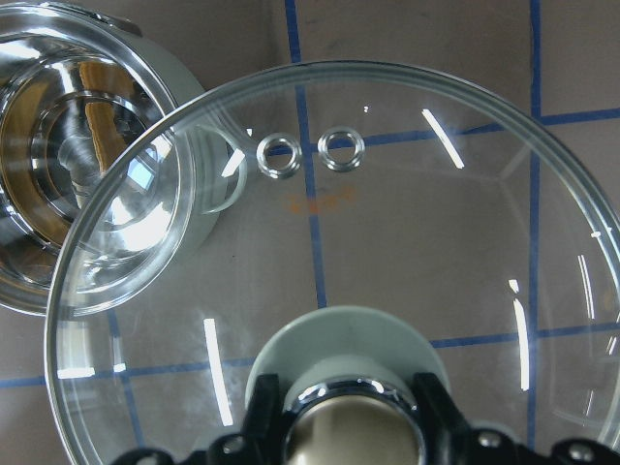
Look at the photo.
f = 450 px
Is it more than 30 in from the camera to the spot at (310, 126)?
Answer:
No.
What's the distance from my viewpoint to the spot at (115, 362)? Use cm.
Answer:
23.9
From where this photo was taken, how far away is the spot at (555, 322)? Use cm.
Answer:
47.6
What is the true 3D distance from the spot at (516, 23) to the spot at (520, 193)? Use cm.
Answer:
16.7
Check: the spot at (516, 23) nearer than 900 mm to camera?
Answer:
Yes.
